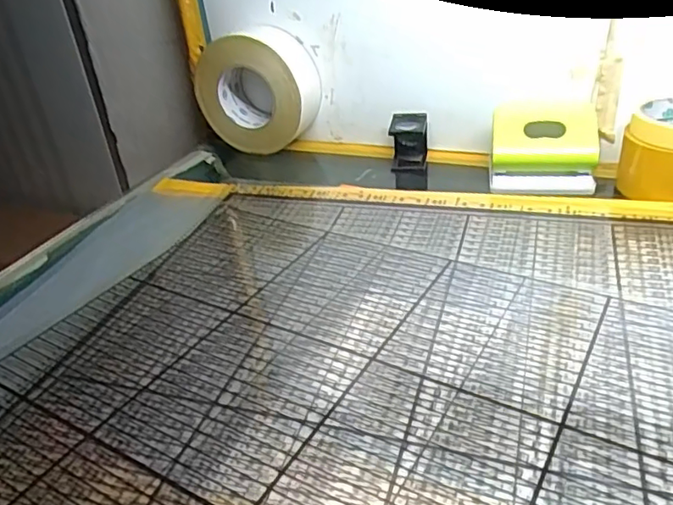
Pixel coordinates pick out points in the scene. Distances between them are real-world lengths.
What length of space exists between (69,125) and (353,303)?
0.903m

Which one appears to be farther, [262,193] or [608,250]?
[262,193]

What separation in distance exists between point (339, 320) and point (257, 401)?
0.092 m

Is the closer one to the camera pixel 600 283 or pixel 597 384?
pixel 597 384

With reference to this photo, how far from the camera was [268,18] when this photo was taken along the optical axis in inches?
27.86

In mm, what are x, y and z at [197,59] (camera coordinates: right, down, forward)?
(-174, -241, 731)

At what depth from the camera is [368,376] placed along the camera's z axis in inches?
14.88

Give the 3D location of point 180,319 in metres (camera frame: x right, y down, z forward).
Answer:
(-0.121, 0.052, 0.454)

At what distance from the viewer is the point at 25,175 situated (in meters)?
1.158

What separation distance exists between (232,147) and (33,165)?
61.2cm

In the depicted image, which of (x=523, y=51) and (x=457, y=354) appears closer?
(x=457, y=354)

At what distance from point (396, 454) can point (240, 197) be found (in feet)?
1.245

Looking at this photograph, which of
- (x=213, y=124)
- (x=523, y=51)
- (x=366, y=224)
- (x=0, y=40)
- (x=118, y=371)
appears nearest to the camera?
(x=118, y=371)

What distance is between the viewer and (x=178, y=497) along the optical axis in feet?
1.029

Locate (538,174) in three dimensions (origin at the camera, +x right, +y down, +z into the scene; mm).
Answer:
(205, -80, 593)

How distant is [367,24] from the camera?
67.3cm

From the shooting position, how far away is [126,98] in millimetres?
955

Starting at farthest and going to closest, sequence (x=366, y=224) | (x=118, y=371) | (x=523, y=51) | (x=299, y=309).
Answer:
(x=523, y=51) > (x=366, y=224) > (x=299, y=309) > (x=118, y=371)

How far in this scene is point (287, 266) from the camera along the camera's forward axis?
1.665ft

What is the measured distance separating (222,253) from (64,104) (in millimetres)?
750

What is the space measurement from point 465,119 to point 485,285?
27.8cm

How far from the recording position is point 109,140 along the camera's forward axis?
101.9 centimetres

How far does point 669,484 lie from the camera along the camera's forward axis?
29.3 centimetres
